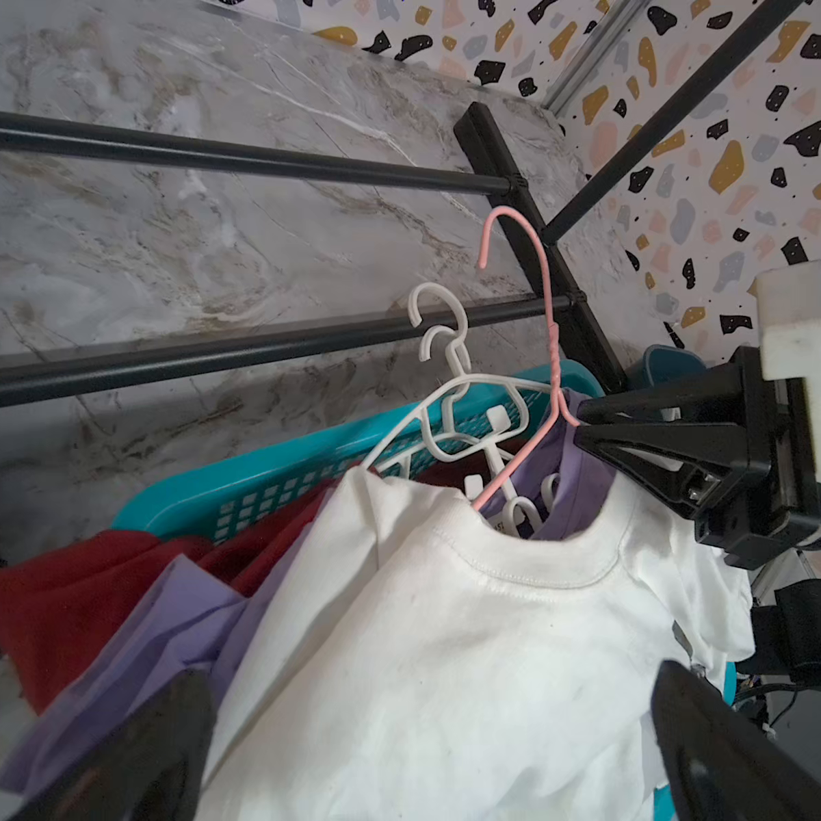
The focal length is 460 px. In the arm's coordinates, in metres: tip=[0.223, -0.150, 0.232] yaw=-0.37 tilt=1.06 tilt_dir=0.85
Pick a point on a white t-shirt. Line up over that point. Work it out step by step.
White t-shirt: pixel (458, 640)
Going straight down, the gripper lands at: (304, 691)
Error right in the image ≈ 0.060 m
Error up in the image ≈ 0.018 m
Image right, in the arm's axes = (cos(yaw), sin(yaw)) = (cos(-0.37), sin(-0.37)) = (0.932, -0.362)
Image up, in the arm's axes = (-sin(yaw), cos(yaw)) = (0.362, 0.932)
Move = error right × image right + error up × image up = 0.060 × (0.932, -0.362) + 0.018 × (0.362, 0.932) = (0.062, -0.005) m
New position = tip + move = (0.223, -0.150) + (0.062, -0.005) = (0.285, -0.155) m
Distance to move = √(0.062² + (-0.005)²) = 0.062 m
Lined up before the move (within 0.02 m)? 0.062 ≥ 0.02, so no
